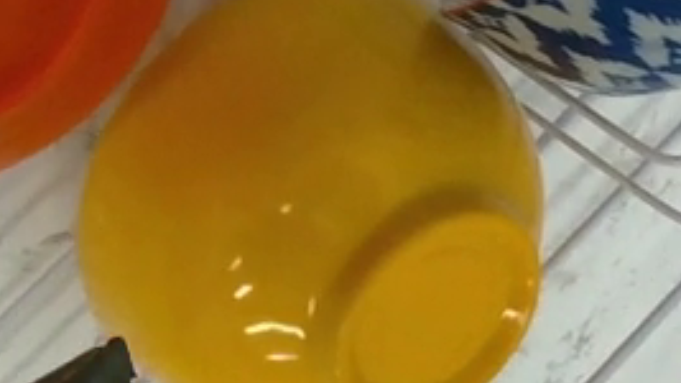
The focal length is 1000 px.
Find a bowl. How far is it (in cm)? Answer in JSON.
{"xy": [314, 202], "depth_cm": 18.8}
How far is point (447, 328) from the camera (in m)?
0.206
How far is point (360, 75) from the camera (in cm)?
19.8
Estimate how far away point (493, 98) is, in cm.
21.4
